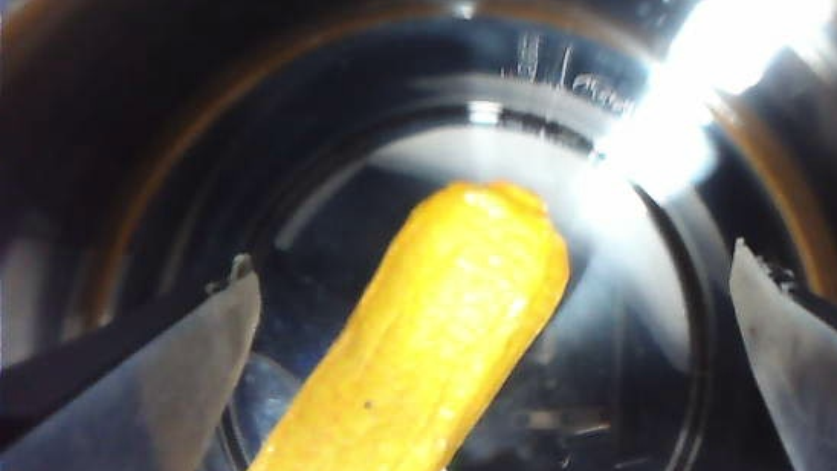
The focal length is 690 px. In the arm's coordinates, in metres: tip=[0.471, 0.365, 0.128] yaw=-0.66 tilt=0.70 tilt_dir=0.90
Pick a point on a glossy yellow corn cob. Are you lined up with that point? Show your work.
Glossy yellow corn cob: at (420, 366)
Spot straight below the gripper: (498, 285)
Offset right in the picture ~ -0.016 m
Offset up in the picture ~ -0.016 m
Picture right, in the arm's axes = (cos(yaw), sin(yaw)) = (cos(-0.66), sin(-0.66)) = (0.790, -0.613)
Picture up, in the arm's axes = (-sin(yaw), cos(yaw)) = (0.613, 0.790)
Move = offset right * picture right + offset up * picture up = -0.016 * (0.790, -0.613) + (-0.016) * (0.613, 0.790) = (-0.022, -0.003) m
Goal = tip + move = (0.471, 0.365) + (-0.022, -0.003) = (0.449, 0.362) m
Distance to move = sqrt((-0.022)**2 + (-0.003)**2) = 0.022 m
Lined up (within 0.02 m)? 0.022 >= 0.02, so no
